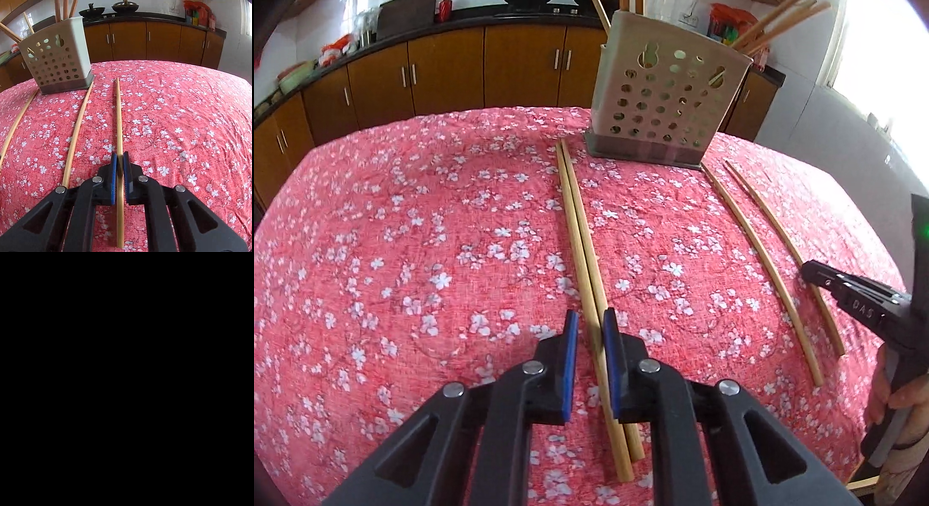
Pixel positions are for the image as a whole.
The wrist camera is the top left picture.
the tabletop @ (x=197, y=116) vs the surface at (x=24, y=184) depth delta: 64 mm.
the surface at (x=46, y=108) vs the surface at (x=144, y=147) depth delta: 54 mm.
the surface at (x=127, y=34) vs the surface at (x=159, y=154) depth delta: 820 mm.
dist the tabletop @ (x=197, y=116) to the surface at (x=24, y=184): 270 mm.
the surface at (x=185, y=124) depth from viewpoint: 155 mm.
